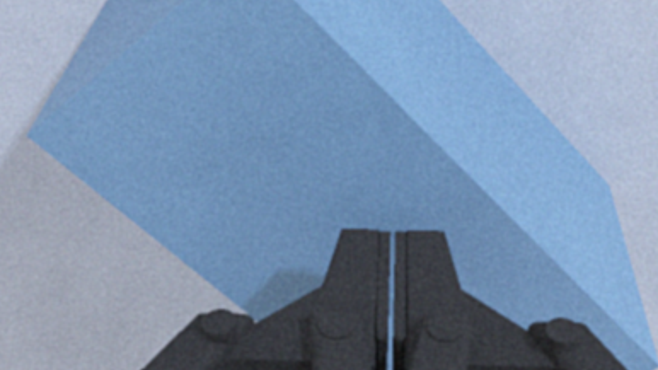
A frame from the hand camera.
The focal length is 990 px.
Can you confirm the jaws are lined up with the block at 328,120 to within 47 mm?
yes
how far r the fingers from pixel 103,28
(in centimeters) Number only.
6.7
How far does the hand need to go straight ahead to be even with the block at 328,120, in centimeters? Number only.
1.0
